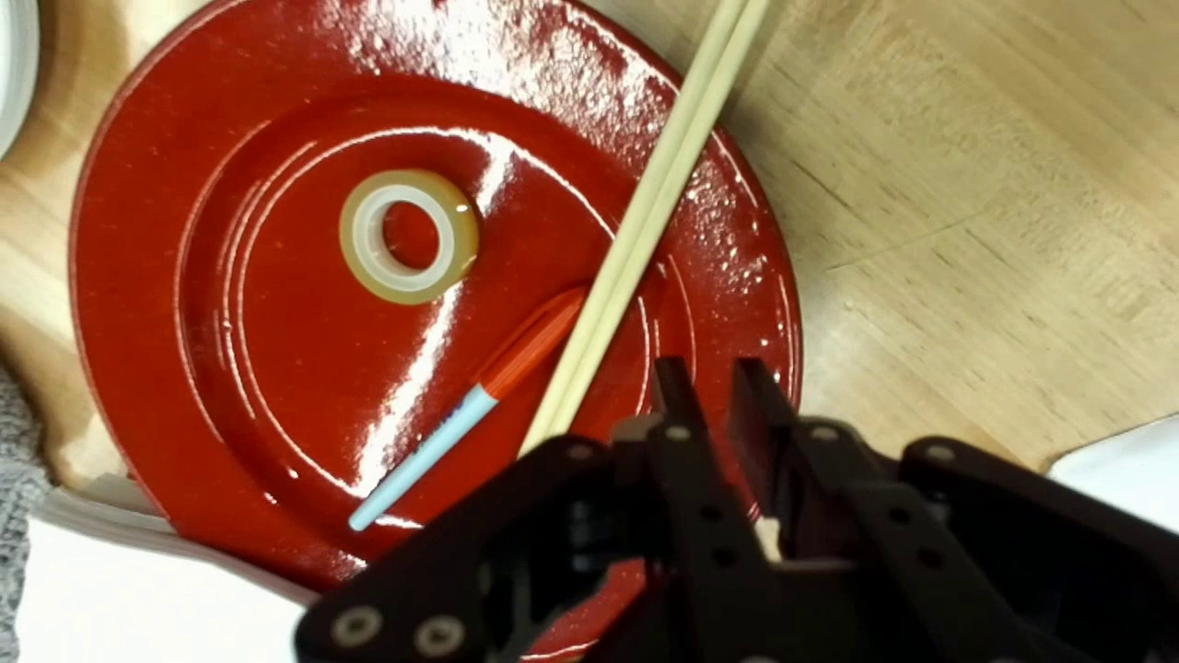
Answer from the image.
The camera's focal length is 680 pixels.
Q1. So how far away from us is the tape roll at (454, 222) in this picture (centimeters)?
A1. Maybe 22.8 cm.

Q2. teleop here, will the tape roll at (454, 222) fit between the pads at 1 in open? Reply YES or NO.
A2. NO

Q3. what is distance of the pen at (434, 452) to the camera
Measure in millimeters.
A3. 258 mm from the camera.

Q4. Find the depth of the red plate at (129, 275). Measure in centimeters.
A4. 24.3 cm.

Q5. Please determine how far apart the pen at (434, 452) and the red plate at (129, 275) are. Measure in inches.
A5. approx 5.0 in

